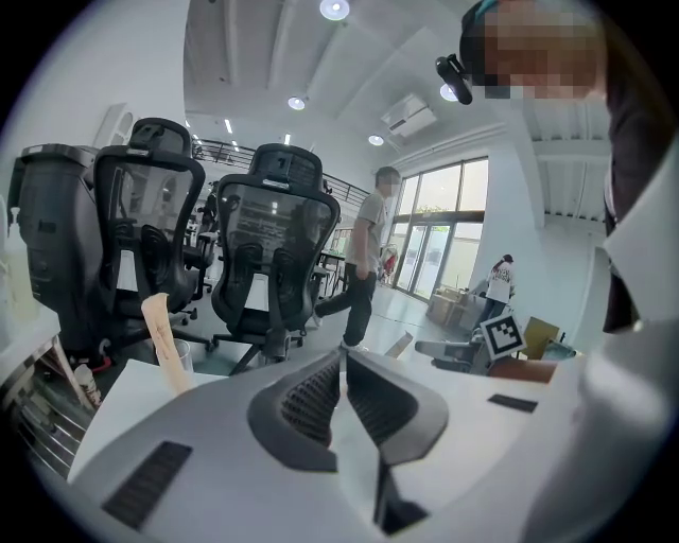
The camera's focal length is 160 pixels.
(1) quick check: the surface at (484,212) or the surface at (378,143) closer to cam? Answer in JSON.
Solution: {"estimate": "surface at (484,212)"}
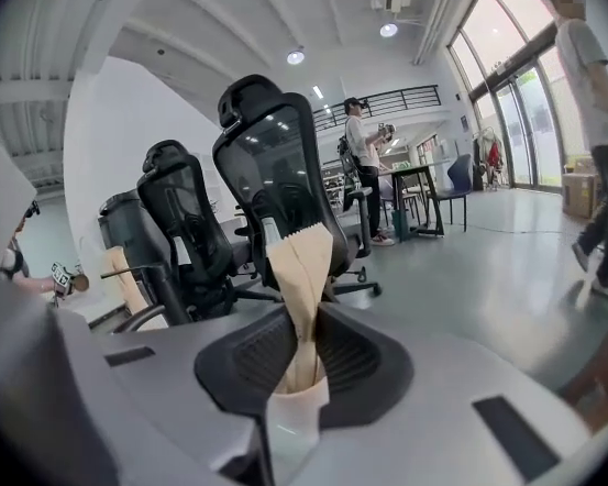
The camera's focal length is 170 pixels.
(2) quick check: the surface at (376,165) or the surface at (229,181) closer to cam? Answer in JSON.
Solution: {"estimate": "surface at (229,181)"}
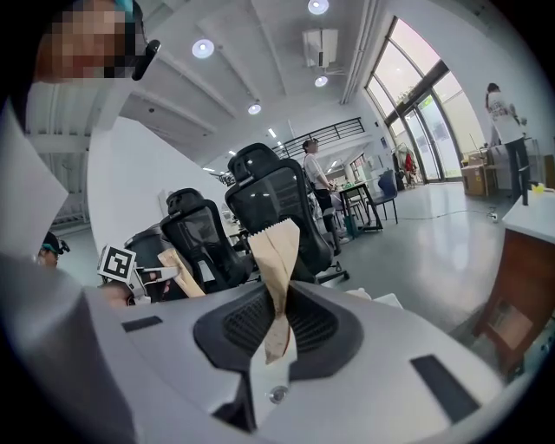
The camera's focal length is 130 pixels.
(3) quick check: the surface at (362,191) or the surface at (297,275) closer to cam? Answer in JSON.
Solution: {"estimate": "surface at (297,275)"}
